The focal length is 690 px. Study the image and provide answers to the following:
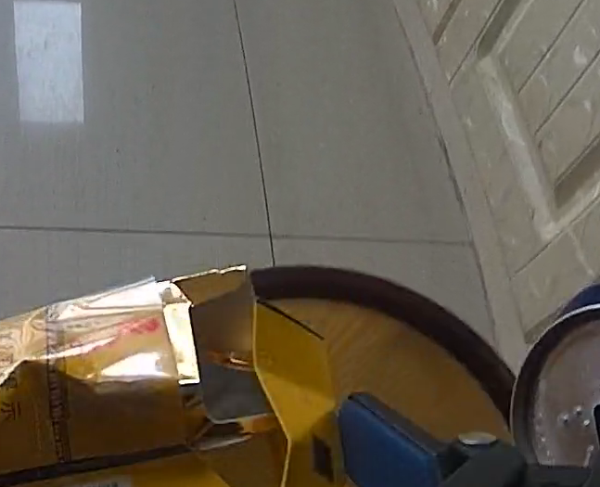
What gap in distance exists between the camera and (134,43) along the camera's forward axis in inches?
28.97

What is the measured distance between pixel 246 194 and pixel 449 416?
36.4 centimetres

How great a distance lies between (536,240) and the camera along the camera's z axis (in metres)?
0.586

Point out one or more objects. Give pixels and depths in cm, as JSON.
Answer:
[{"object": "crumpled yellow carton", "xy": [95, 436], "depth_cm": 12.2}, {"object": "round wooden bin", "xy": [393, 342], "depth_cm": 36.2}]

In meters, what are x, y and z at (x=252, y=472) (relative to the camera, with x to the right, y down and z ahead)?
(-0.008, 0.043, 0.125)

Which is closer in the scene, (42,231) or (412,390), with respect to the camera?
(412,390)

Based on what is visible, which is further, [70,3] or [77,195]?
[70,3]

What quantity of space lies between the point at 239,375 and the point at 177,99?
612mm

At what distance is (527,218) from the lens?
0.602 m

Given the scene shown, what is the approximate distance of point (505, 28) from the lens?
62.2 centimetres

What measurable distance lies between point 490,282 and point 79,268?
15.82 inches

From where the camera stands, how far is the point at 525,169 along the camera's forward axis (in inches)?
23.77

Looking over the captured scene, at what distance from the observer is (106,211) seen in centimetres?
61.9

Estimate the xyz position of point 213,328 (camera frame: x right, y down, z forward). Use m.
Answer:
(-0.018, 0.018, 0.143)

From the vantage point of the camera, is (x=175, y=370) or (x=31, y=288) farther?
(x=31, y=288)

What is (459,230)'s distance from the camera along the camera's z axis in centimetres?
73.1

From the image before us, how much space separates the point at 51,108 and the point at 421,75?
44.9 centimetres

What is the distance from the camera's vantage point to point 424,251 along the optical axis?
2.304ft
